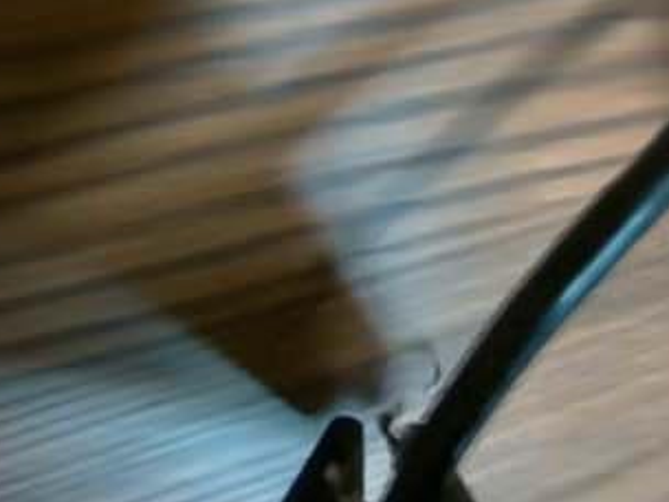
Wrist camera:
Checking: how far is point (122,439) from point (139,82)? No need to be exact. Use a full sentence. Answer: The real-world distance between point (122,439) and point (139,82) is approximately 5 cm.
Say whether point (139,82) is located less than 4 cm from the camera that shot this. True or false? Answer: False.
How far away from the viewer does point (579,20) sit? No need to be exact. Use a full sentence. Answer: Looking through the camera, point (579,20) is about 7 cm away.
please estimate depth for point (557,434)
No need to be exact. Use a full sentence. Answer: In camera coordinates, point (557,434) has a depth of 12 cm.
Is point (18,194) nearer to the point the photo was taken from than point (122,439)? True or false? Answer: True.
